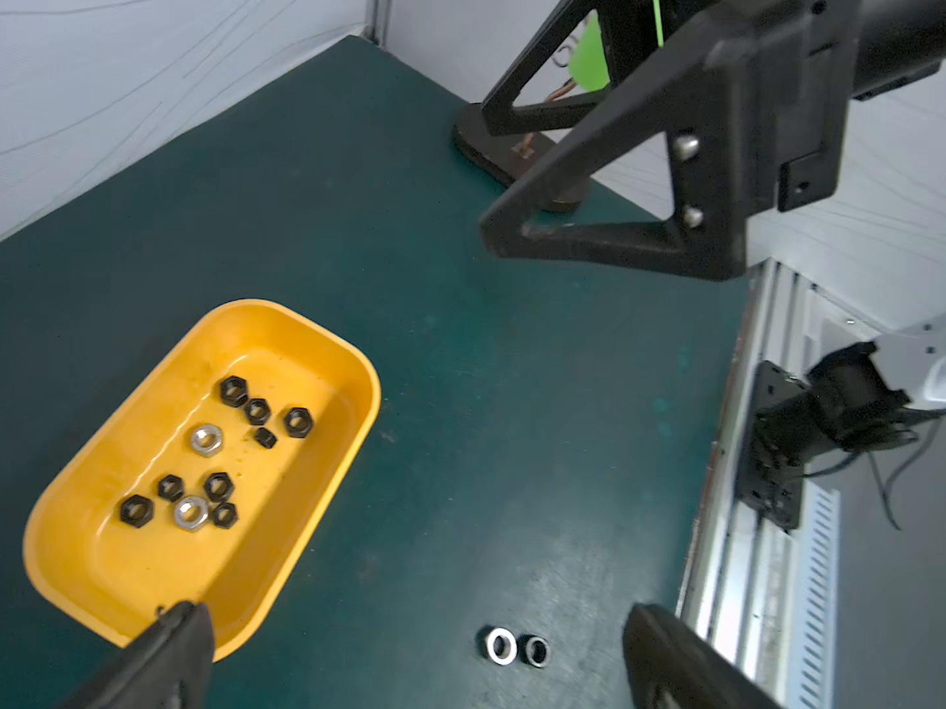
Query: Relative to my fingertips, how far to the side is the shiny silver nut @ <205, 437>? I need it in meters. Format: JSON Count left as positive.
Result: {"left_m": 0.185}
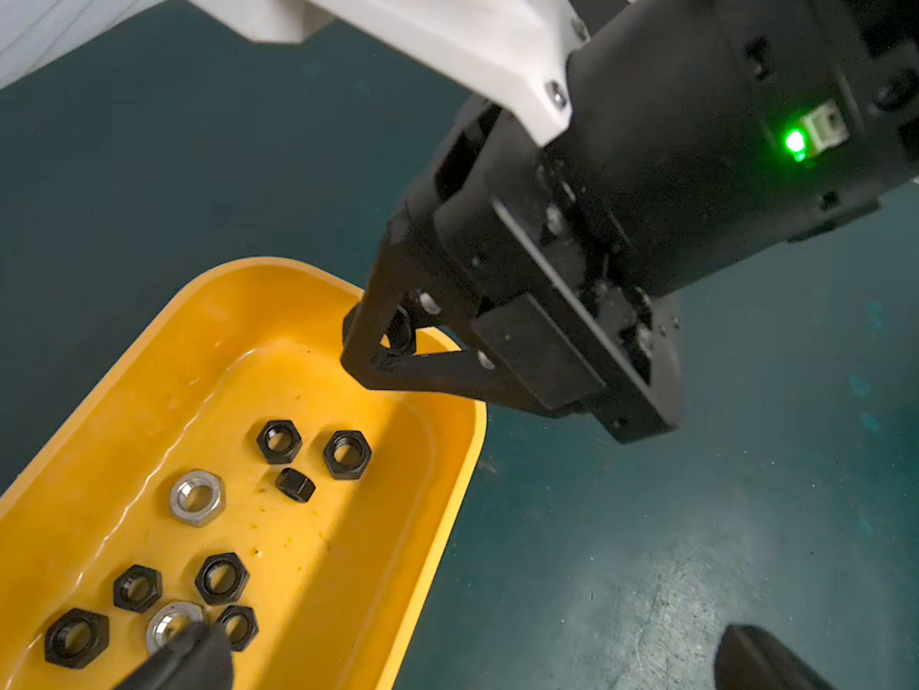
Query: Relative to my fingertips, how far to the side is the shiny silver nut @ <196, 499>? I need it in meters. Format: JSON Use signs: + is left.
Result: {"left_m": 0.143}
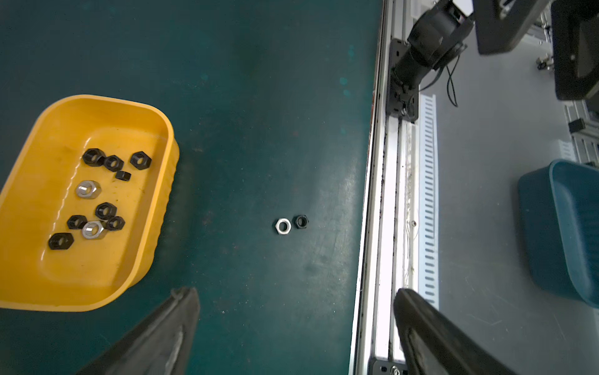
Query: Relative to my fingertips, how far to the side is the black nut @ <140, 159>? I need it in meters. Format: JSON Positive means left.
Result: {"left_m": 0.247}
